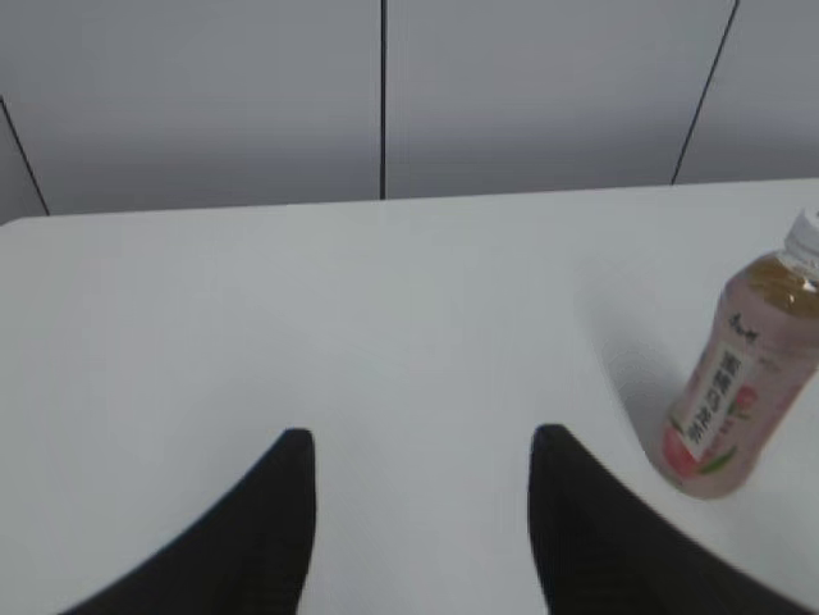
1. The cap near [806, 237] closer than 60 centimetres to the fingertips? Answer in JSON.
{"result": true}
